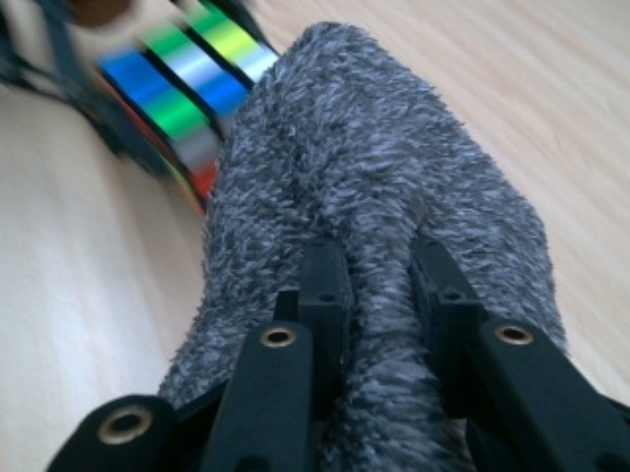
What's the depth of the point at 398,42 in this frame? (Unit: cm)
33.2 centimeters.
Kindly provide the distance between the point at 587,315 and the point at 298,223. (Unit: cm)
17.8 centimeters.
Can you tell me whether the point at 298,223 or the point at 461,370 is closer to the camera?
The point at 461,370.
When you look at this picture and think about how far things are from the camera, which would you say is nearer, the point at 101,278 or the point at 184,48?
The point at 184,48.
Let me check the distance from the point at 101,278 to the point at 398,42. (Unit: cm)
27.1 centimeters.
The point at 587,315 or the point at 440,351: which one is nearer the camera?
The point at 440,351.
What's the spatial distance between the point at 184,48 and the point at 440,351? (Unit: cm)
15.3 centimeters.
